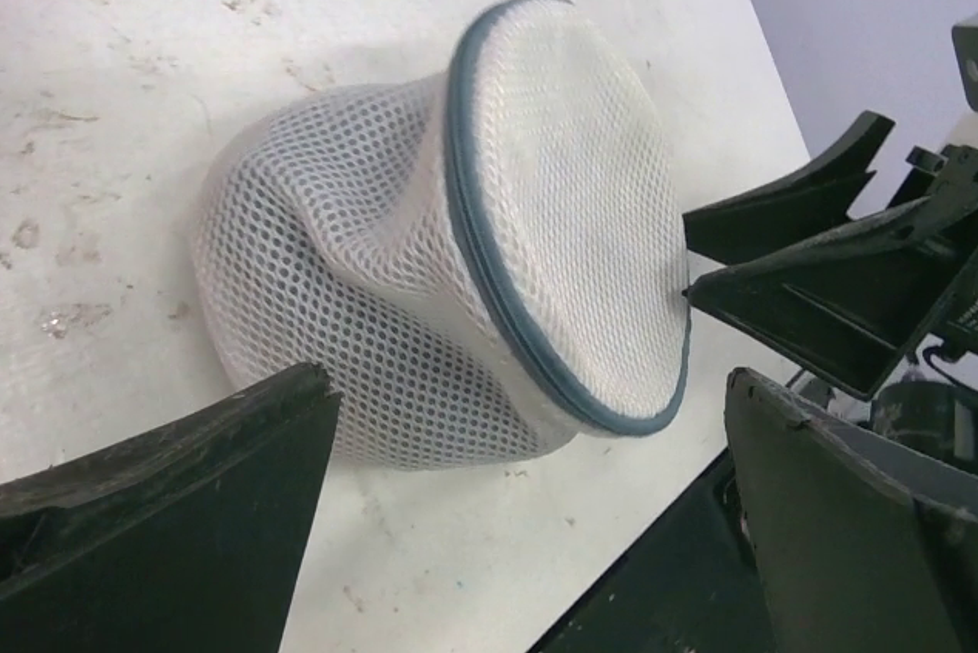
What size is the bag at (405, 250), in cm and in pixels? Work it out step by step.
Real span ≈ 18.1 cm
Edge pixels: (201, 292), (674, 197)
Apparent span = √((674 − 201)² + (292 − 197)²) = 482 px
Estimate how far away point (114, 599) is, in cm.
7.5
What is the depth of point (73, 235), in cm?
24.1
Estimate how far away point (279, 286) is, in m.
0.214
